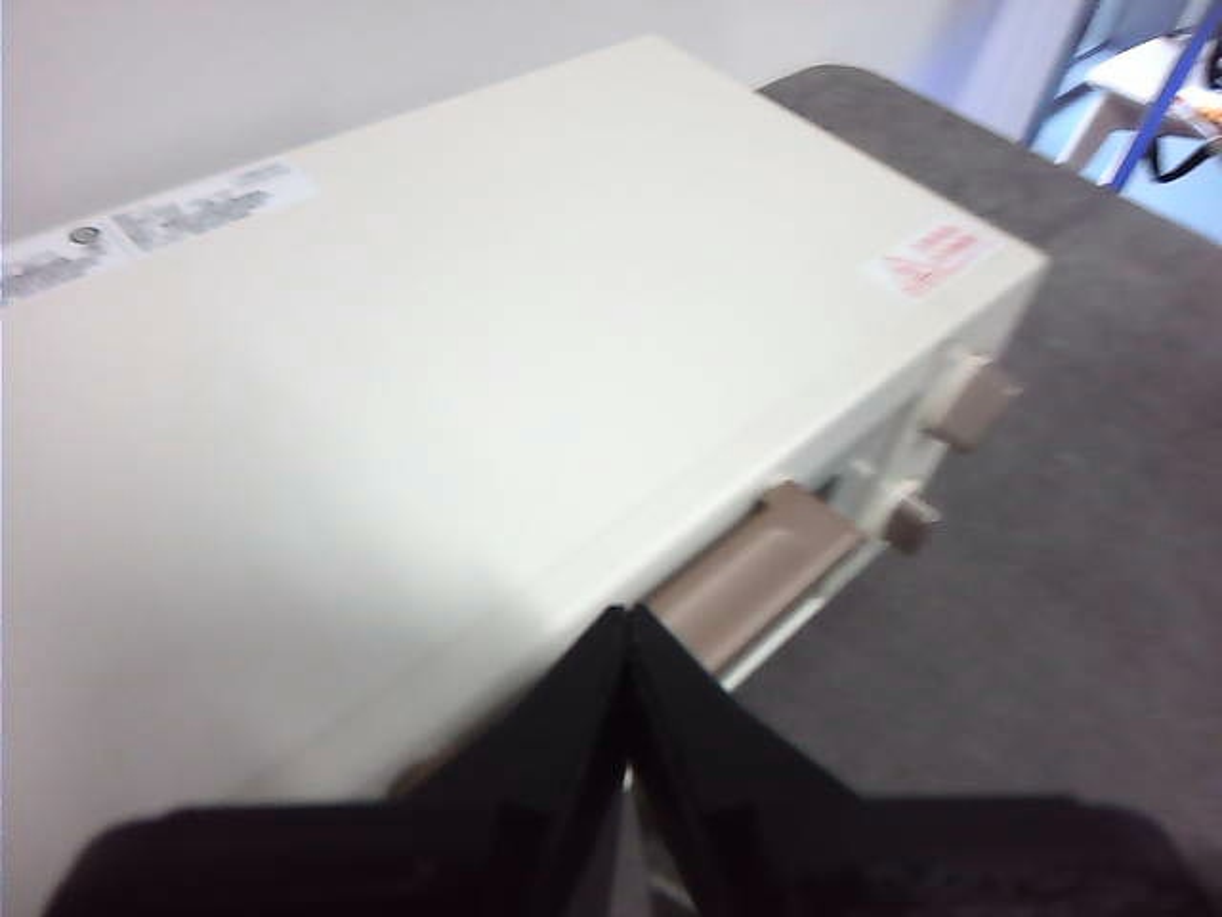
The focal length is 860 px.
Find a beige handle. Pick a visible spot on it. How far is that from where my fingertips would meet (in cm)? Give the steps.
Where the fingertips would meet: pixel (632, 668), depth: about 12.3 cm
Beige handle: pixel (762, 591), depth: about 22.1 cm
Ahead = object depth - fingertip depth = 22.1 - 12.3 = 9.8 cm
Right of the fingertips: about 3.4 cm
Down from the fingertips: about 0.4 cm
Straight-line distance = sqrt(ahead^2 + right^2 + down^2) = sqrt(9.8^2 + 3.4^2 + 0.4^2) = 10.4 cm
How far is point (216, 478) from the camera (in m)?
0.215
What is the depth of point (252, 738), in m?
0.174
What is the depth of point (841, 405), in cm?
25.0
